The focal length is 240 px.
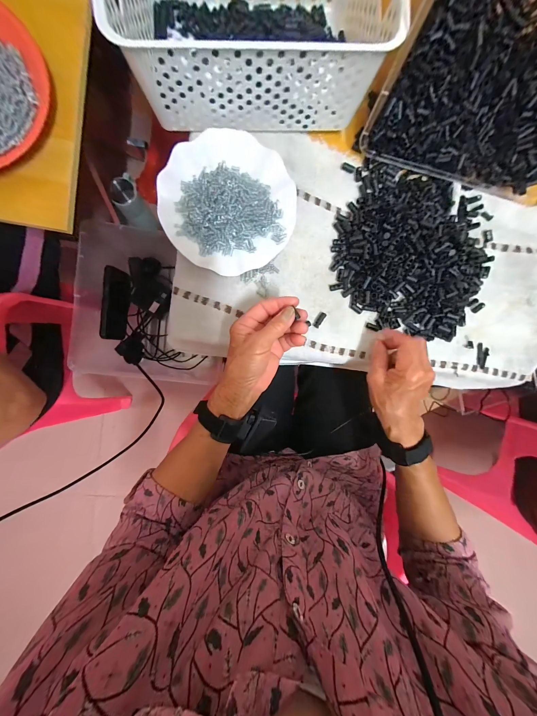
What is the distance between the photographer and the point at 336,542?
267 mm

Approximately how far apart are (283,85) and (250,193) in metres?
0.114

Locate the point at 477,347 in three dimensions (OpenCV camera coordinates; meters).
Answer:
(0.337, -0.016, 0.390)

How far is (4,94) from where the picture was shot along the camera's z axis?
0.277m

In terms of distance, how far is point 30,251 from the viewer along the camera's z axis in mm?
409

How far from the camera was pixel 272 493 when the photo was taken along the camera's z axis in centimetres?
31.6

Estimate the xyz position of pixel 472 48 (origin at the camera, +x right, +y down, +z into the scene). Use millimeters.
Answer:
(255, -385, 301)

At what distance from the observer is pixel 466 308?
1.290ft

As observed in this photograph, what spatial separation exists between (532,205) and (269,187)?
1.450 feet

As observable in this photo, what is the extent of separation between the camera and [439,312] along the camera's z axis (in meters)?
0.368

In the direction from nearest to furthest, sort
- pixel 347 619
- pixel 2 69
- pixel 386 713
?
pixel 386 713 → pixel 347 619 → pixel 2 69

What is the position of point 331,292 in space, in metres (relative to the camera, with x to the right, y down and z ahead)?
(0.097, -0.100, 0.371)

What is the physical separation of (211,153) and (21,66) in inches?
8.58

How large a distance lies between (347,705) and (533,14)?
0.700 m

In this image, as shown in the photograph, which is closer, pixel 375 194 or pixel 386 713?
pixel 386 713

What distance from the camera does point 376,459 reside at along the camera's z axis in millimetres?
461

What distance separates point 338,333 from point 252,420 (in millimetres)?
186

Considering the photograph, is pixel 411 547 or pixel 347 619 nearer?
pixel 347 619

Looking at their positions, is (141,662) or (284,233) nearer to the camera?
(141,662)

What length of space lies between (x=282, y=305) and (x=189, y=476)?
9.61 inches

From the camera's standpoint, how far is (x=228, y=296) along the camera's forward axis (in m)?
0.356

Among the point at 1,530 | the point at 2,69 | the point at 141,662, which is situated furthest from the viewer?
the point at 1,530

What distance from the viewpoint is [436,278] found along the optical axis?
1.156 feet
